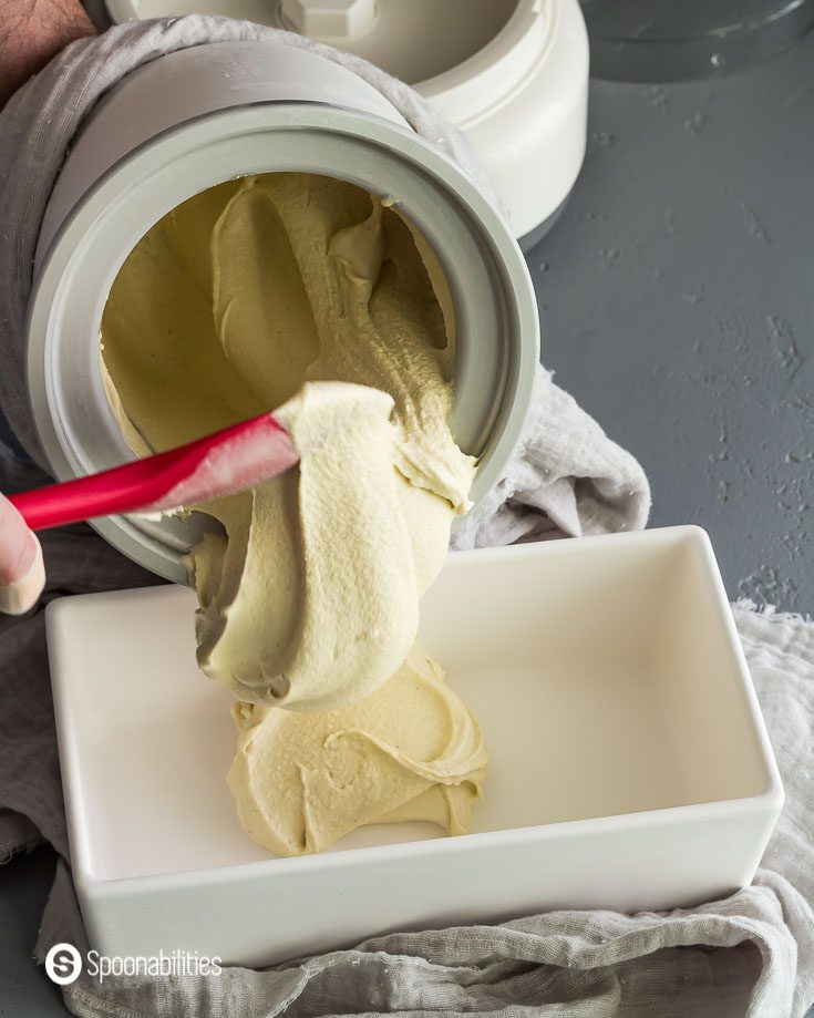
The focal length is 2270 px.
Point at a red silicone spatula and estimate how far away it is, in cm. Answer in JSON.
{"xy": [168, 477], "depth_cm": 65.9}
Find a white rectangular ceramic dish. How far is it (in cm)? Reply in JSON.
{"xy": [546, 705], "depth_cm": 81.5}
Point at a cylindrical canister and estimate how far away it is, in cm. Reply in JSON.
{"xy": [240, 140], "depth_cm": 71.1}
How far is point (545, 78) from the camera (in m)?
0.94
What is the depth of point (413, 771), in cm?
76.2
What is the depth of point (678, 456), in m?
0.93
